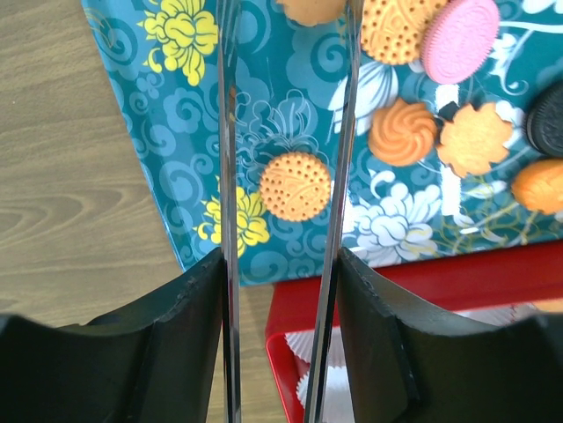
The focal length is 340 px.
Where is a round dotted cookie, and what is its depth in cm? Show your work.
Position in the image: (296, 178)
Edge pixels: (295, 152), (295, 221)
Size in pixels = 221 - 152 = 69 px
Real size ~ 4.7 cm
Distance from the camera = focal length * real size / size in pixels = 340 * 4.7 / 69 = 23.2 cm
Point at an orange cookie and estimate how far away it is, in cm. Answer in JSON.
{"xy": [471, 140], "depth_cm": 20.3}
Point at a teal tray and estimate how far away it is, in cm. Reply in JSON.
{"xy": [411, 213], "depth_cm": 23.9}
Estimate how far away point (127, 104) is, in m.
0.221
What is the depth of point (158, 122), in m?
0.233
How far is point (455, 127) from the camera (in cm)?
20.1
